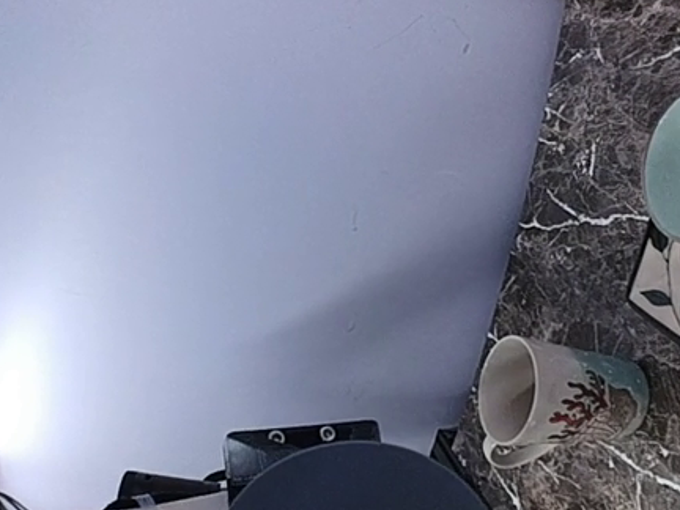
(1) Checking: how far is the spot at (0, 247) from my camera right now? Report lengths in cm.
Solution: 64.1 centimetres
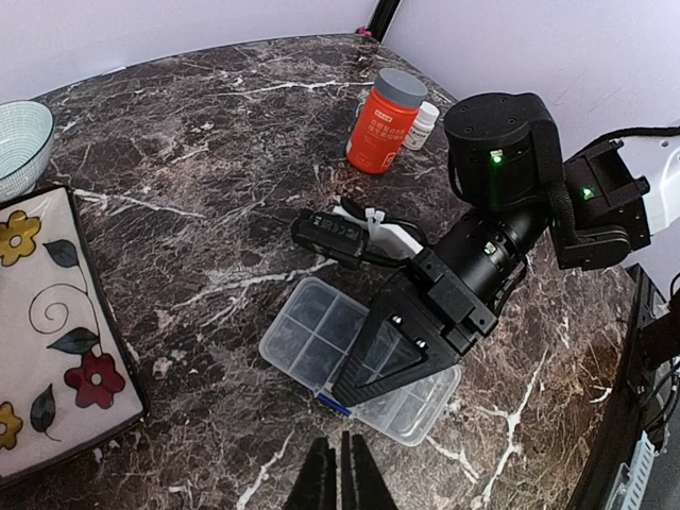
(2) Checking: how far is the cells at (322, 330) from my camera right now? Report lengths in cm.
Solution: 24.7 centimetres
